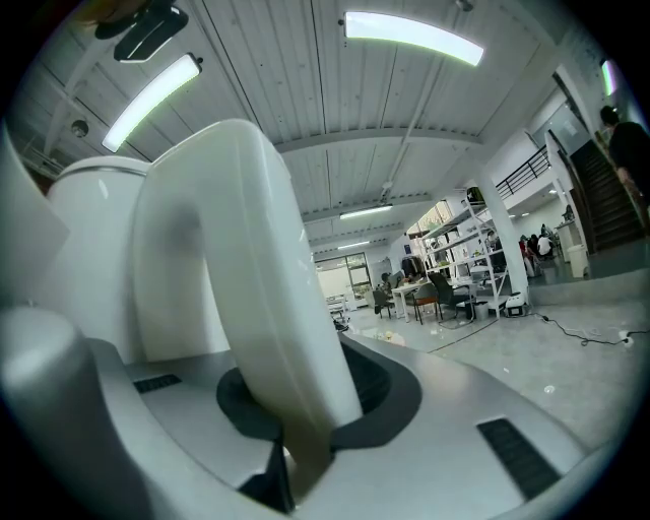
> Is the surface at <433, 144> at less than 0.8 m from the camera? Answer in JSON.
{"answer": false}
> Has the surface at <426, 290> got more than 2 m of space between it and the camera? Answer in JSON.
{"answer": true}
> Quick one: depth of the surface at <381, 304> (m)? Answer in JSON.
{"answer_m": 3.88}
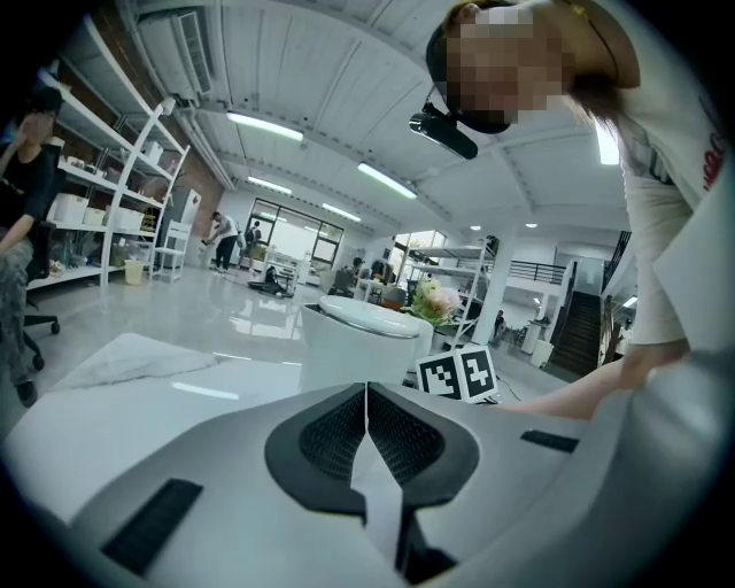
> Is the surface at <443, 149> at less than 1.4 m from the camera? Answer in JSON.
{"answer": false}
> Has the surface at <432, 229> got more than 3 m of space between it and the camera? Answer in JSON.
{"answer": true}
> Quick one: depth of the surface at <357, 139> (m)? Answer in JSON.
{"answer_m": 2.25}
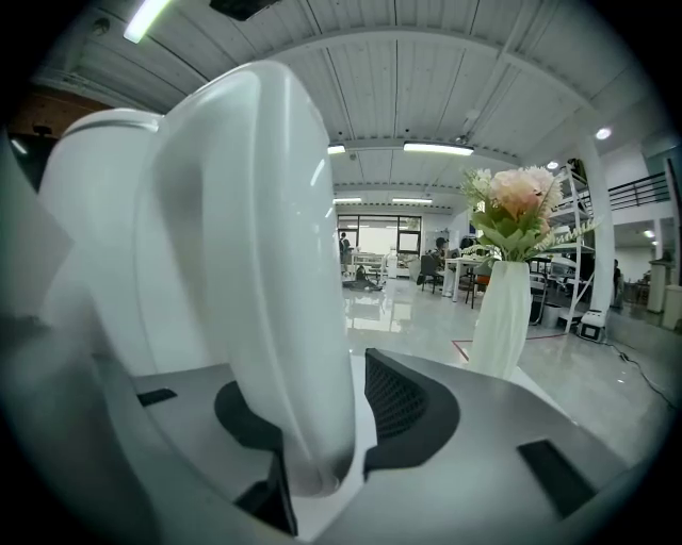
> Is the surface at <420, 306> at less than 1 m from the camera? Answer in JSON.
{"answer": false}
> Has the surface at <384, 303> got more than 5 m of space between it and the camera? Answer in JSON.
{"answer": false}
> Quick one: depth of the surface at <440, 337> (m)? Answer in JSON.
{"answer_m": 1.30}
